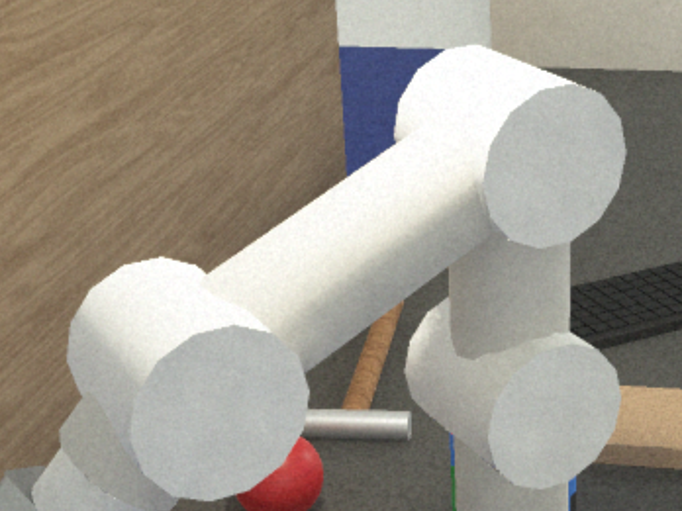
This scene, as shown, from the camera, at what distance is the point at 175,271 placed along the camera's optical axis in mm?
911

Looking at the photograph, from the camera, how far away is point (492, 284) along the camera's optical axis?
999 mm

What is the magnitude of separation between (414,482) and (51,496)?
49.7 cm

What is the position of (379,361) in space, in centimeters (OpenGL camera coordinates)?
(3.8, -10.4, -150.8)

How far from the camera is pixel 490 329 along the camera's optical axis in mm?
1012

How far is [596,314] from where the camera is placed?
62.56 inches

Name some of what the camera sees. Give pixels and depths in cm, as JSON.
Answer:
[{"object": "keyboard", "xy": [669, 300], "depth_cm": 160.8}, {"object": "hammer", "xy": [363, 394], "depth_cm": 143.7}]

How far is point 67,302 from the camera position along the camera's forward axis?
174.0 cm

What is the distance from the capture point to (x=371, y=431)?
139.0 centimetres

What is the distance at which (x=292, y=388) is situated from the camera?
0.87 meters

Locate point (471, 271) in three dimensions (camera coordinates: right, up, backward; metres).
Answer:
(0.085, -0.010, -1.004)

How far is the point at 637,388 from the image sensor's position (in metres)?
1.42
